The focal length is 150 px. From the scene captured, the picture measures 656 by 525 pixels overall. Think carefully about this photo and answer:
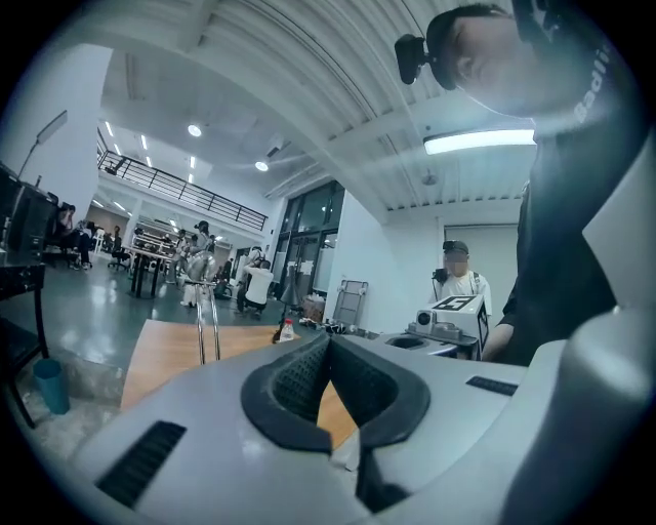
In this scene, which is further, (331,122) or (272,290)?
(272,290)

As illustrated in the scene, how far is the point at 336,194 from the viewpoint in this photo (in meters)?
4.904

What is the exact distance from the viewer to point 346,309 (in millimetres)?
3123

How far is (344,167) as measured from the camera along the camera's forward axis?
6.151ft

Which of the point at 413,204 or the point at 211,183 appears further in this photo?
the point at 211,183

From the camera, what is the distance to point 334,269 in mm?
3675

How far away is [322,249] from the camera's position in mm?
4669

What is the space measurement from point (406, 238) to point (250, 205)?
6501mm

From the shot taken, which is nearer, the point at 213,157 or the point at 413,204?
the point at 413,204

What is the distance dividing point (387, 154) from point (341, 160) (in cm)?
59.7

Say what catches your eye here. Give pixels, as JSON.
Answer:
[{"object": "lamp", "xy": [206, 313]}]

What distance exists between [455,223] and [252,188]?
7.437m

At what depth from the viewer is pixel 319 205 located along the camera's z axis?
532.8cm

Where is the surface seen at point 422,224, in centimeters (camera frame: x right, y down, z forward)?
(177.4, -70.3, 260.5)

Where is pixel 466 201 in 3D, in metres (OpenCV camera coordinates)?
(2.397, -1.039, 2.050)

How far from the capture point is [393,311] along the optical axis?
2609 millimetres

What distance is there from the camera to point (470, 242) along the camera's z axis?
208.0 cm

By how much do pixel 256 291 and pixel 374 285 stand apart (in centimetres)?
225.4
